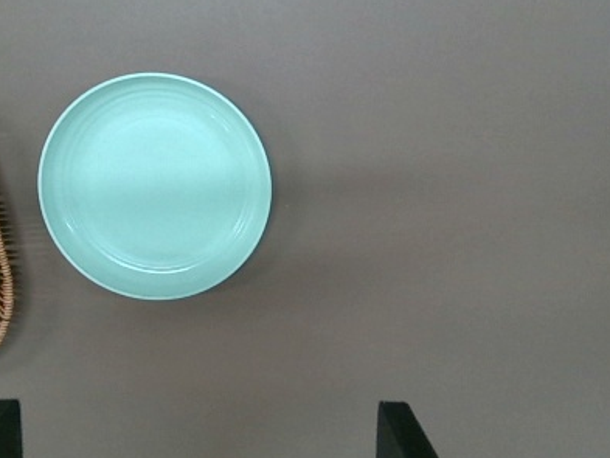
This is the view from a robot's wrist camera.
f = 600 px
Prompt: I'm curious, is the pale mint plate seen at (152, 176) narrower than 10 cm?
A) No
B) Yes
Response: A)

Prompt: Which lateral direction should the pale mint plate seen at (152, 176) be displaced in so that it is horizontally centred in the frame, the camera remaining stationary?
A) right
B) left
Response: A)

